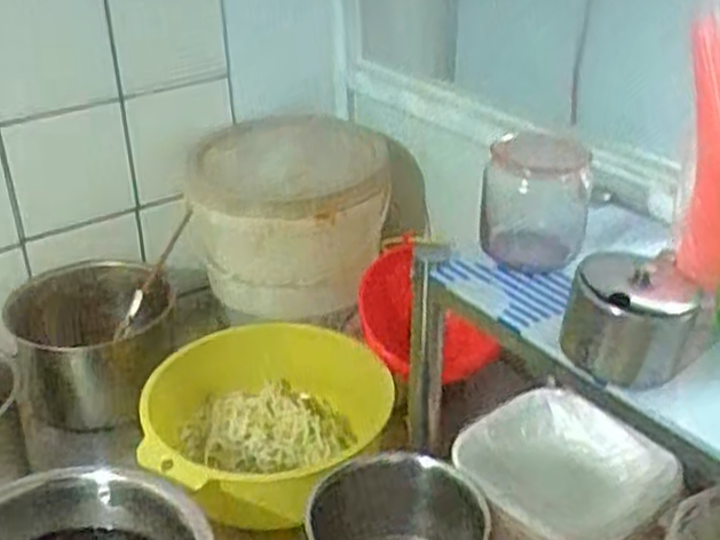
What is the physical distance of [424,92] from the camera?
1.37 m

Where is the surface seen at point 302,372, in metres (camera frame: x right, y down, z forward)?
(-0.069, 0.124, 1.054)

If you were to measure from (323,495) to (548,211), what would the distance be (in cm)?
34.1

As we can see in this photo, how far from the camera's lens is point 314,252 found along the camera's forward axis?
107.4 centimetres

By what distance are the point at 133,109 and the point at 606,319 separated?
83.8 centimetres

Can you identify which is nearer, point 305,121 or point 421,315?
point 421,315

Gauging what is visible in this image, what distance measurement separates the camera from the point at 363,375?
1038 millimetres

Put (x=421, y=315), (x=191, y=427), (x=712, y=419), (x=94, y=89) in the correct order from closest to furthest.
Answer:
(x=712, y=419) < (x=421, y=315) < (x=191, y=427) < (x=94, y=89)

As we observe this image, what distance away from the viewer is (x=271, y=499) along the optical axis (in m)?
0.85

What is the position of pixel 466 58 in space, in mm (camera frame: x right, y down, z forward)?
(158, -315, 1302)

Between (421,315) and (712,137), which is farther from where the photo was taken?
(421,315)

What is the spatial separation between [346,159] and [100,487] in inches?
19.11

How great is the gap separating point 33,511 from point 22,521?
12 mm

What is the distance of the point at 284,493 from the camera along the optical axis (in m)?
0.85

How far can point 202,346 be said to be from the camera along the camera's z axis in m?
1.03

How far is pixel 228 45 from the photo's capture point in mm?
1149

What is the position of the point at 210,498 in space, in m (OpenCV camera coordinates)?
(-0.145, 0.221, 0.841)

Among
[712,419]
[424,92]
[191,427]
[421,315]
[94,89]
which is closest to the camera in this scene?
[712,419]

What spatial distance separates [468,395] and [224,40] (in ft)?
1.83

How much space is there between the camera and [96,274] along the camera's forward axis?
1.21m

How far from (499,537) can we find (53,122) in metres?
0.87

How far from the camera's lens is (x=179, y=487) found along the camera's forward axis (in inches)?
32.22

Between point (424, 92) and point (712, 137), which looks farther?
point (424, 92)
